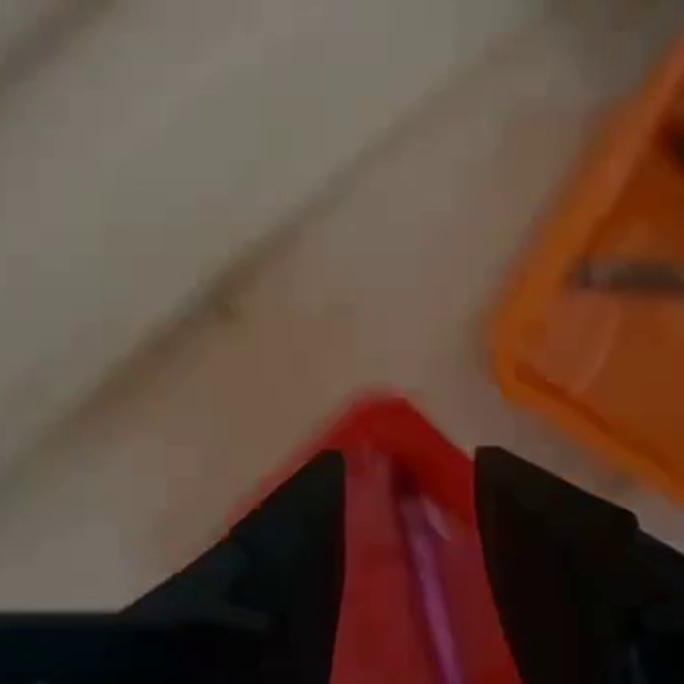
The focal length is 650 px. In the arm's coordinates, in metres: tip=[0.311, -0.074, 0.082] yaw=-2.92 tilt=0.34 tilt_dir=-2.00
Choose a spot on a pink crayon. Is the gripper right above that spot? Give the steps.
Pink crayon: at (428, 577)
Where the gripper would land: (334, 402)
Offset right in the image ≈ 0.024 m
Offset up in the image ≈ -0.051 m
Image right, in the arm's axes = (cos(yaw), sin(yaw)) = (cos(-2.92), sin(-2.92)) = (-0.976, -0.220)
Image up, in the arm's axes = (-sin(yaw), cos(yaw)) = (0.220, -0.976)
Move = offset right × image right + offset up × image up = 0.024 × (-0.976, -0.220) + (-0.051) × (0.220, -0.976) = (-0.035, 0.044) m
Goal = tip + move = (0.311, -0.074) + (-0.035, 0.044) = (0.276, -0.030) m
Length of the move = √((-0.035)² + 0.044²) = 0.056 m
Lined up (within 0.02 m)? 0.056 ≥ 0.02, so no
